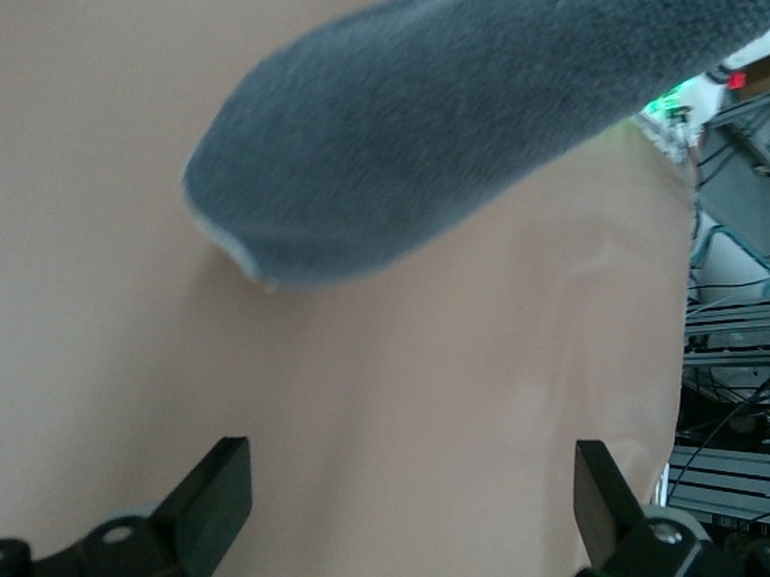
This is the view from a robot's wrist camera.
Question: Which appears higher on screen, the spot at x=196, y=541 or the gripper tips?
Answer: The gripper tips.

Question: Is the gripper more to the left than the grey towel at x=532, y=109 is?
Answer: Yes.

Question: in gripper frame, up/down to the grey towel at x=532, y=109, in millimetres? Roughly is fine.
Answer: Up: 108 mm.

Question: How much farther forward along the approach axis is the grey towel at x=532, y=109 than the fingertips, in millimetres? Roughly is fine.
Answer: 53 mm.

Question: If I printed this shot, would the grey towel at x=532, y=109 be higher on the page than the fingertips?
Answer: Yes.

